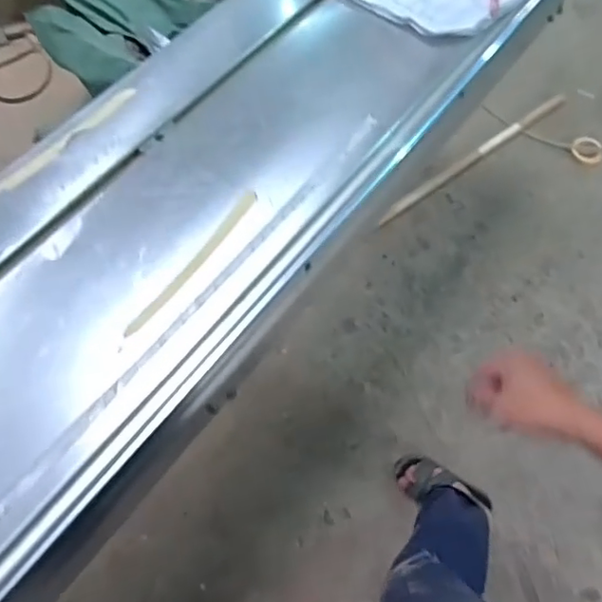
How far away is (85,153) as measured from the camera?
83.0cm

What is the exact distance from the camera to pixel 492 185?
1.81m

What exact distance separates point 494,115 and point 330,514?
138.6 cm

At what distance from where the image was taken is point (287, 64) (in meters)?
0.88

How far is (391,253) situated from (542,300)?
0.47 m

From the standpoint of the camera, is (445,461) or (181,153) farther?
(445,461)

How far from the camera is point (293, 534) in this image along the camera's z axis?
1414 mm

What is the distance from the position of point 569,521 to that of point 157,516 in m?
1.01

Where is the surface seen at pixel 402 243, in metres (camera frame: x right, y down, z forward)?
(0.322, -0.180, 1.729)

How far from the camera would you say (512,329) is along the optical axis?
1.54 meters

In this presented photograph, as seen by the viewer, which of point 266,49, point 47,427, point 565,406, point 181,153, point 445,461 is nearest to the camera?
point 565,406

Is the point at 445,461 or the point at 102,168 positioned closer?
the point at 102,168

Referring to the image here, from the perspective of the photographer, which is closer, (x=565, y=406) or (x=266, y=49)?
(x=565, y=406)

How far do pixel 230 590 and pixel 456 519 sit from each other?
2.105 feet

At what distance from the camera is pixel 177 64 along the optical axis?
2.881 ft

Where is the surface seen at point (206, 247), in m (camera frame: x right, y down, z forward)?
(-0.116, -0.069, 0.745)

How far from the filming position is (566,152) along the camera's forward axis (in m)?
1.83

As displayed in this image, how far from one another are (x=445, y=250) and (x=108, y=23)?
118.9 cm

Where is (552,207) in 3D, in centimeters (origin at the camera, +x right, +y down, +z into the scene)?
(83.7, -31.1, 176.6)

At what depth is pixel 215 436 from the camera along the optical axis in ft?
4.75

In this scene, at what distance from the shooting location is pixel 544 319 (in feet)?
5.06

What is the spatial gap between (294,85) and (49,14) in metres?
0.95

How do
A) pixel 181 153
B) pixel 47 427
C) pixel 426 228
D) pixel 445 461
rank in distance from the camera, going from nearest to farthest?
pixel 47 427
pixel 181 153
pixel 445 461
pixel 426 228
